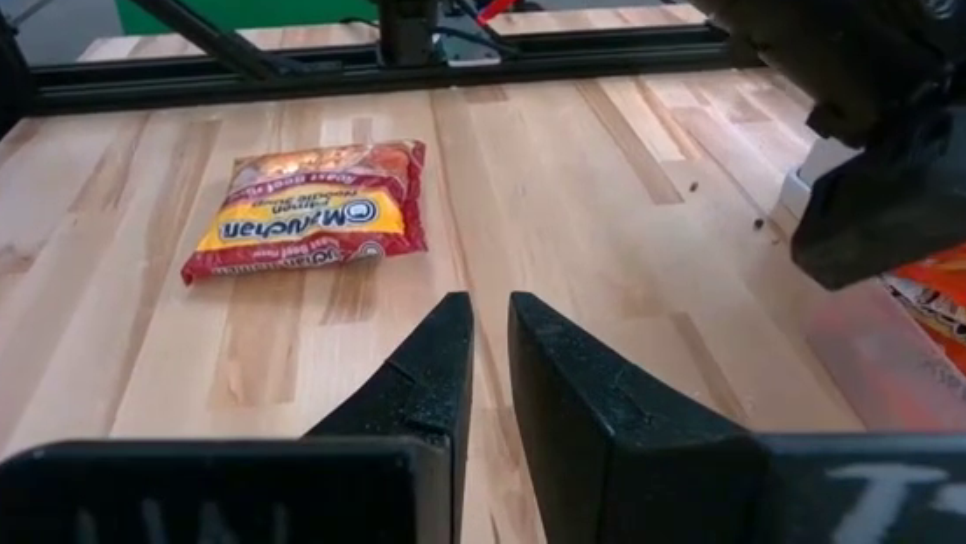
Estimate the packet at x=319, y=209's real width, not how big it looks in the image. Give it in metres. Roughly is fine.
0.13 m.
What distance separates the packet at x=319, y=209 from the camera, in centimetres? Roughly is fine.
35 cm.
